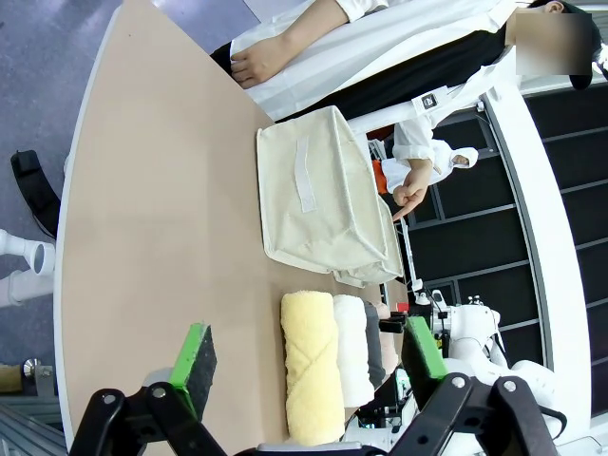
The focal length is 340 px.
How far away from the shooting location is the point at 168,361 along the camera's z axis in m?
0.275

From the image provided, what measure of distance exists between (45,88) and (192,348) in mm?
1380

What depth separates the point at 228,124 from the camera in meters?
0.470

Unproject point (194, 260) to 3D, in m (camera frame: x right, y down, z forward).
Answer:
(-0.112, 0.028, 0.342)

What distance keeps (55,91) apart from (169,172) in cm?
115.7

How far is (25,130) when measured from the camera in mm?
872

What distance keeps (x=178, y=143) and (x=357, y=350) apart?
1.508ft

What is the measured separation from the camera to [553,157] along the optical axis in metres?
3.414

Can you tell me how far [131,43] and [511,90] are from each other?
15.997 ft

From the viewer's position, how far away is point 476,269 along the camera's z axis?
12.409 feet

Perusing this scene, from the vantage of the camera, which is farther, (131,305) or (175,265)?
(175,265)

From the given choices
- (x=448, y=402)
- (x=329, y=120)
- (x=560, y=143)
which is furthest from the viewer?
(x=560, y=143)

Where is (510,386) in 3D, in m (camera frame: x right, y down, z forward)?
(0.065, 0.048, 0.086)

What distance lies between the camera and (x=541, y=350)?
3.215m

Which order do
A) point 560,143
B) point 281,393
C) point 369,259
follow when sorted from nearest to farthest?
point 281,393
point 369,259
point 560,143

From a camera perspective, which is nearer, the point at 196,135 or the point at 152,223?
the point at 152,223

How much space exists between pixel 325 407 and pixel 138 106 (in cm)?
42.7

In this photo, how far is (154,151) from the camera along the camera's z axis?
1.039 ft

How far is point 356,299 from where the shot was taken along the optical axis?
63.9 centimetres

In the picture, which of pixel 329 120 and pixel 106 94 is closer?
pixel 106 94

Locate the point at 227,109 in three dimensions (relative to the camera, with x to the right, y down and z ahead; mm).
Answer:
(-111, -182, 476)

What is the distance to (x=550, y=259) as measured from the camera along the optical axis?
324.9 cm

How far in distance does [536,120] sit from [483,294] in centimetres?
237.2
